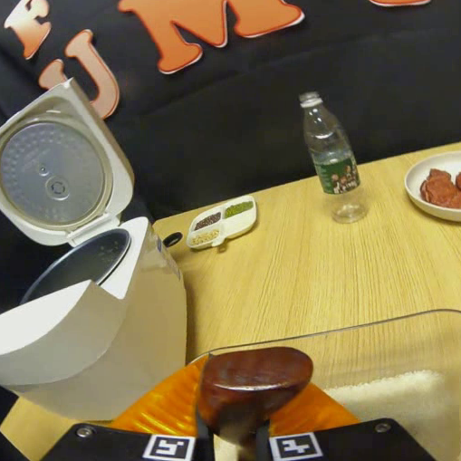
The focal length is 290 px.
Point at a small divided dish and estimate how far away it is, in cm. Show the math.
Location: (225, 220)
Edges: (186, 240), (255, 206)
Span in the image = sqrt((255 - 186)^2 + (240 - 206)^2) = 77 px
Actual span: about 17.6 cm
Distance = focal length * actual span / span in the image = 290 * 17.6 / 77 = 66.3 cm
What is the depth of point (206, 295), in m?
0.45
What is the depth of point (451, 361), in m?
0.17
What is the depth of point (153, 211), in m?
0.87
